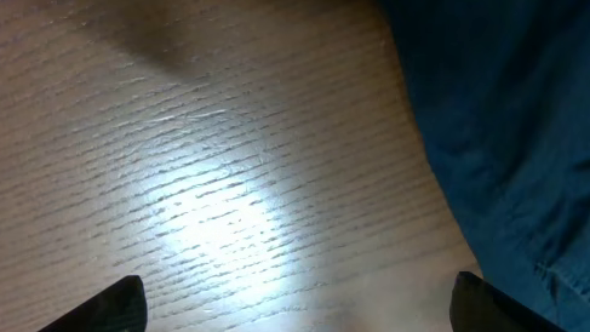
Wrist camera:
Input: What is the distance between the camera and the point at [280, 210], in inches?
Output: about 6.8 inches
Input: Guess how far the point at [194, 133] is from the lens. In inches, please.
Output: about 6.0 inches
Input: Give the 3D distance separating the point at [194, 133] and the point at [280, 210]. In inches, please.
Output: about 2.0 inches
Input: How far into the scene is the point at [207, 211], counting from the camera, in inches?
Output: about 6.6 inches
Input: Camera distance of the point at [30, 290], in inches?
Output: about 6.7 inches
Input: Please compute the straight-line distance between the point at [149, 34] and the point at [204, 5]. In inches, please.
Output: about 0.8 inches
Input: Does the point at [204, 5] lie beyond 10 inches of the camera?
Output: no
